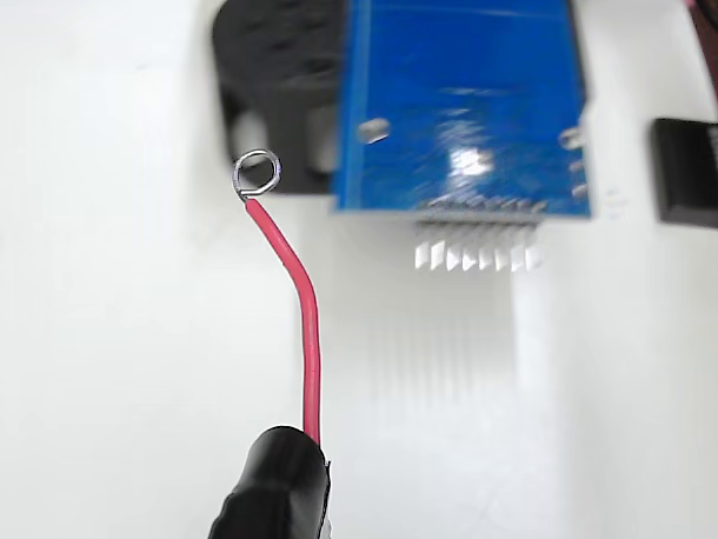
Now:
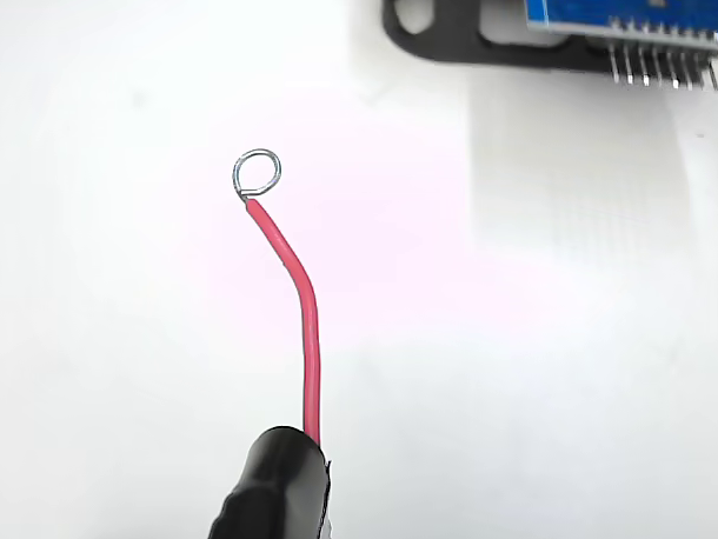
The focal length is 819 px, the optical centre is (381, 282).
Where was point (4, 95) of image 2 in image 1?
out of view
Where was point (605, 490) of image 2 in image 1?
out of view
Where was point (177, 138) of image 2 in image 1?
[14, 287]
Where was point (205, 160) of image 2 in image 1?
[39, 313]
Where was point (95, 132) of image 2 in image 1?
out of view
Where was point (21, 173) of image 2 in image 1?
out of view
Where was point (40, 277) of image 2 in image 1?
out of view
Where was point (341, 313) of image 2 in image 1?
[164, 472]
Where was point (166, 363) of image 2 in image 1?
[23, 516]
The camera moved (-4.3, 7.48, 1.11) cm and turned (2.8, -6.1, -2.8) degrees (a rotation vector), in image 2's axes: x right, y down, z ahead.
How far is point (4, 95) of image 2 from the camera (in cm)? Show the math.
In image 1: out of view, so can't triangulate
Depth ≈ 36.5 cm
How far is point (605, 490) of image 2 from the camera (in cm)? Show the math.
In image 1: out of view, so can't triangulate
Depth ≈ 25.6 cm
